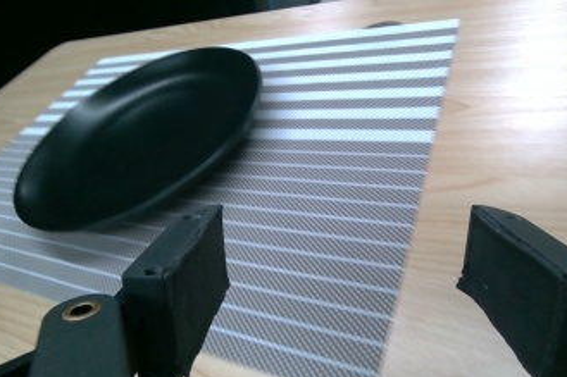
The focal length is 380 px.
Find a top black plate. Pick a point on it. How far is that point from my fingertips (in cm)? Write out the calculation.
Where the fingertips would meet: at (344, 228), depth ~ 11.2 cm
Top black plate: at (149, 133), depth ~ 32.8 cm
Forward = object depth - fingertip depth = 32.8 - 11.2 = 21.6 cm
Right of the fingertips ~ -15.4 cm
Down from the fingertips ~ -7.1 cm
Total distance = sqrt(forward**2 + right**2 + down**2) = sqrt(21.6**2 + (-15.4)**2 + (-7.1)**2) = 27.5 cm
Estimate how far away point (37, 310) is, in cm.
23.9
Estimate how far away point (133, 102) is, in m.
0.360
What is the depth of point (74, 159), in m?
0.327
